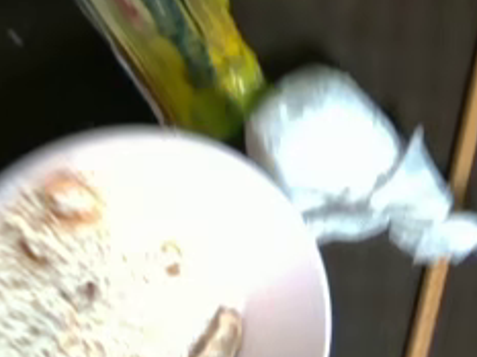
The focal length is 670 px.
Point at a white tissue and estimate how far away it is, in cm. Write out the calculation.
Pixel: (365, 185)
Edges: (326, 241), (423, 146)
Apparent size = √((423 - 326)² + (241 - 146)²) = 136 px
True size ≈ 4.8 cm
Depth = focal length · true size / apparent size = 670 · 4.8 / 136 = 23.6 cm
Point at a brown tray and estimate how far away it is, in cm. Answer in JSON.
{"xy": [5, 72], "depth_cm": 21.6}
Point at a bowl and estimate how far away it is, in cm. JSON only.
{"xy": [201, 185], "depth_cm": 22.0}
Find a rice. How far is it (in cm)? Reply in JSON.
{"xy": [87, 298], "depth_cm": 21.3}
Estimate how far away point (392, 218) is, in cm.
24.1
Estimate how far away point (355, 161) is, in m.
0.229
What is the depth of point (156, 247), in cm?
22.7
